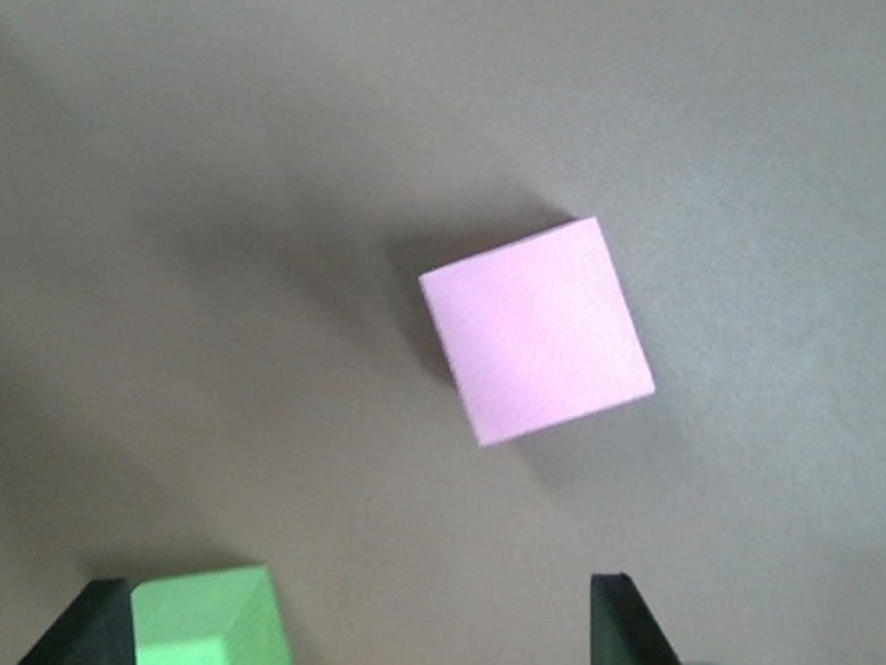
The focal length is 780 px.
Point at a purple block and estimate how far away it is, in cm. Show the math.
Location: (537, 330)
Opposite edges: (507, 246), (567, 419)
Size in the image = sqrt((567 - 507)^2 + (419 - 246)^2) = 183 px
Real size: about 5.7 cm
Distance from the camera = focal length * real size / size in the image = 780 * 5.7 / 183 = 24.3 cm
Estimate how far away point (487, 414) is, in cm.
24.6
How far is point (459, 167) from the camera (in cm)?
30.5
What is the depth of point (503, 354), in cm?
24.3
